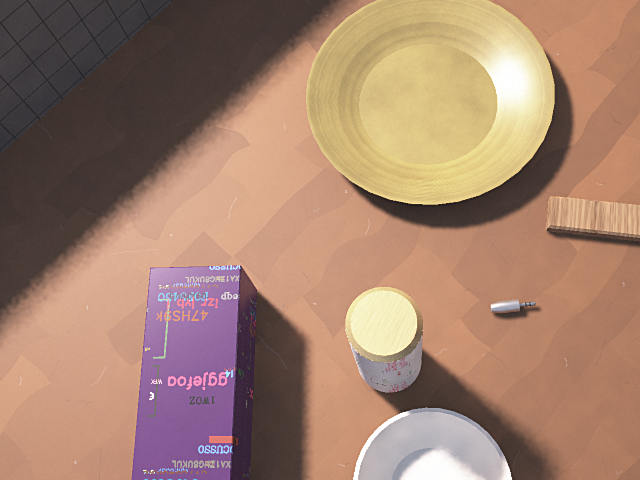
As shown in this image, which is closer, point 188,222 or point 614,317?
point 614,317

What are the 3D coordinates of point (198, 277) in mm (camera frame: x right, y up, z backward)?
(-97, -30, -621)

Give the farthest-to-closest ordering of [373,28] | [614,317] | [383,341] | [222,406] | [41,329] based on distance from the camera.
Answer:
[373,28] > [41,329] > [614,317] > [222,406] > [383,341]

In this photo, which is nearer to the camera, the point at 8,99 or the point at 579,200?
the point at 579,200

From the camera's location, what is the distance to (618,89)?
714 mm

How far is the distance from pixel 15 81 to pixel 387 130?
34.6 cm

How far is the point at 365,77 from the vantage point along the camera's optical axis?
74.3 centimetres

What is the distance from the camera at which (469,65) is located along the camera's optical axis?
0.736 metres

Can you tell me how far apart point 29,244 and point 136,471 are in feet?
0.867

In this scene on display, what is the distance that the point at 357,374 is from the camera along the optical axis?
65.1 centimetres

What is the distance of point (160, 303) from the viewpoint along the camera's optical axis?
2.024 ft

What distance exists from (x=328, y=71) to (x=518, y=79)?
176 millimetres

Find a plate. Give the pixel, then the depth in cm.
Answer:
[430, 98], 72.8 cm

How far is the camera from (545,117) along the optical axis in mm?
687

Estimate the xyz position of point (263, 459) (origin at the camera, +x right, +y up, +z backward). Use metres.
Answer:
(-0.046, -0.179, -0.636)

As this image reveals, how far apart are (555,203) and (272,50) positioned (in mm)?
311

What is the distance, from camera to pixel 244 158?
733 mm

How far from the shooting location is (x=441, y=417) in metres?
0.604
